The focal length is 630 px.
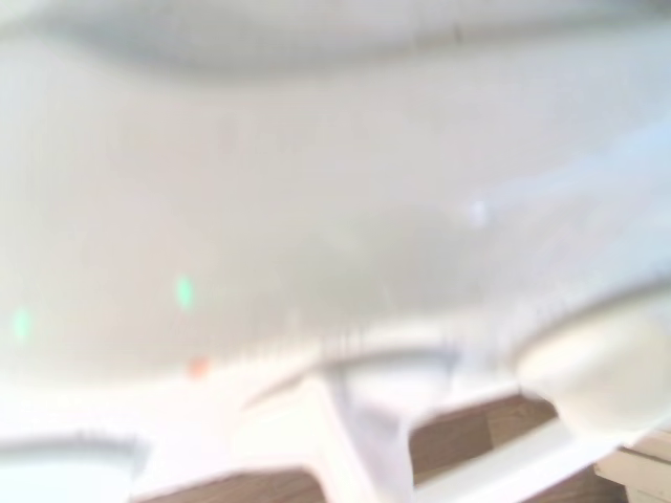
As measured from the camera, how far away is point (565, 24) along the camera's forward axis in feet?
0.312

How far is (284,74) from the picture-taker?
3.32 inches

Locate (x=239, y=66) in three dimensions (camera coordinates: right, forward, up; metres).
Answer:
(-0.014, 0.083, 0.025)

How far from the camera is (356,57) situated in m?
0.087

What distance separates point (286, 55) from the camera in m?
0.084

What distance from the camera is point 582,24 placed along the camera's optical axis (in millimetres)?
96

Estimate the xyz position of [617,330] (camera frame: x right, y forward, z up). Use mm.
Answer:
(57, 132, -16)

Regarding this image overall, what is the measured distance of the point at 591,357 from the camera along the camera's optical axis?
13.6 centimetres

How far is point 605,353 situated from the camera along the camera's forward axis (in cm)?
13.5

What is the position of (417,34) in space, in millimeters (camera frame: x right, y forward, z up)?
(10, 89, 31)

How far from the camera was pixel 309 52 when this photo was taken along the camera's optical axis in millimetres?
85

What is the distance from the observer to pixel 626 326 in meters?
0.131
